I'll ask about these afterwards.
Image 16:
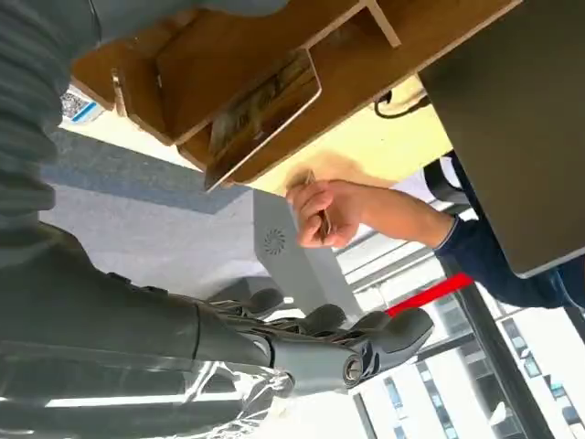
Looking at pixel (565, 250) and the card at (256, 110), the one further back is pixel (565, 250).
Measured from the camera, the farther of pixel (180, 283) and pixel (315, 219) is pixel (180, 283).
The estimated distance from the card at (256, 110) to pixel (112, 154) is 58.3 inches.
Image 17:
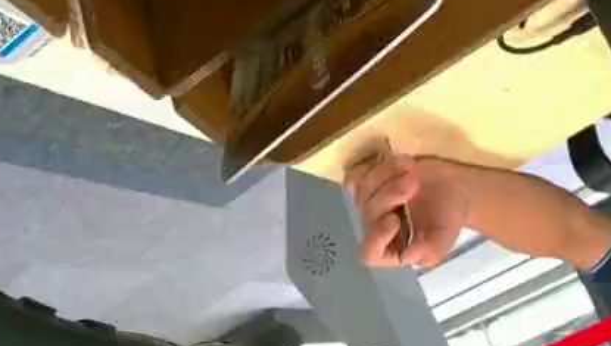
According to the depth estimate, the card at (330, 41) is 5.1 inches from the camera.
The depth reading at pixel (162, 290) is 106.6 inches.
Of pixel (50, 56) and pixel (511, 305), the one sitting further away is pixel (511, 305).
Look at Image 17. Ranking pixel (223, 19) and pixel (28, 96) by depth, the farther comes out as pixel (28, 96).
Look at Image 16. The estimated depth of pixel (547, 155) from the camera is 8.5 inches.
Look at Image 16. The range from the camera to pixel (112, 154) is 58.1 inches.
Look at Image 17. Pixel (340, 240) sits 52.6 inches from the camera.
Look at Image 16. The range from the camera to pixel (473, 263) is 26.4 inches.
